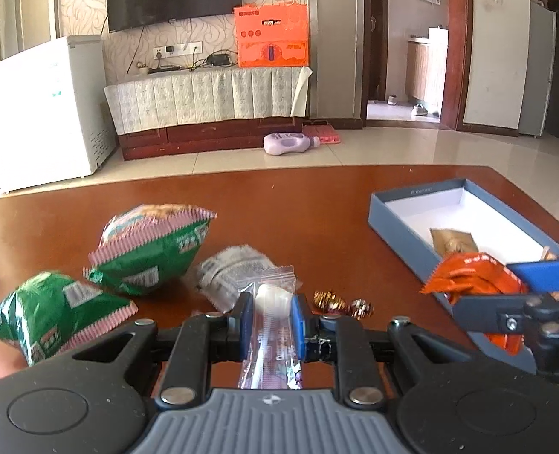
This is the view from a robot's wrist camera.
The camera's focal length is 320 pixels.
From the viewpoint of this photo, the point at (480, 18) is 1.93 m away.
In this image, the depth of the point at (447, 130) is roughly 2.52 m.
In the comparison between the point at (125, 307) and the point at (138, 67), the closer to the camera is the point at (125, 307).
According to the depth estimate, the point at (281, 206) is 0.43 m from the camera.
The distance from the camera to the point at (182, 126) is 1.84 m.
